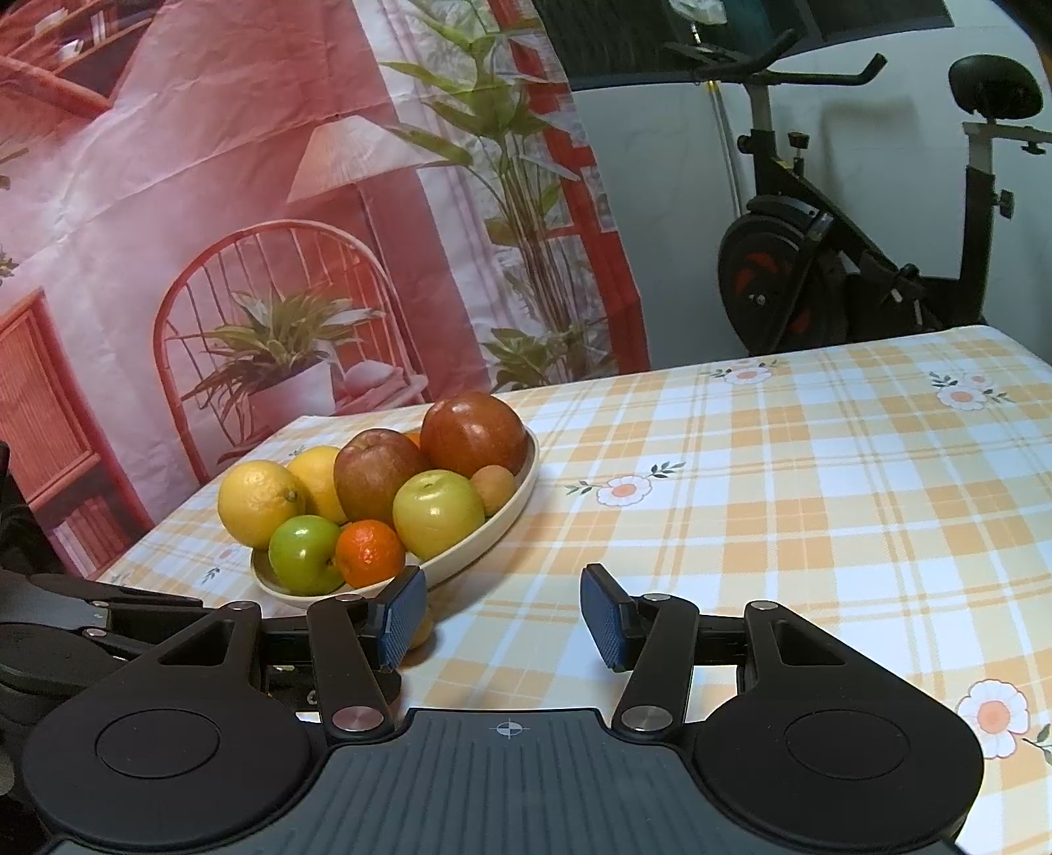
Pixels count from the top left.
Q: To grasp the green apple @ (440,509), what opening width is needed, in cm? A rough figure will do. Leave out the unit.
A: 4
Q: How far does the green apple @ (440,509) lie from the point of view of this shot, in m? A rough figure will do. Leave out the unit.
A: 0.23
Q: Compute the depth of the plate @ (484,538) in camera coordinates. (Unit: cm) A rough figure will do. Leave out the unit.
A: 23
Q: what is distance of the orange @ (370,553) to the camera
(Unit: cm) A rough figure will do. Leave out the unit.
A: 23
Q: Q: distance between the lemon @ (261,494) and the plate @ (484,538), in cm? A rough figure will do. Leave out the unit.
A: 14
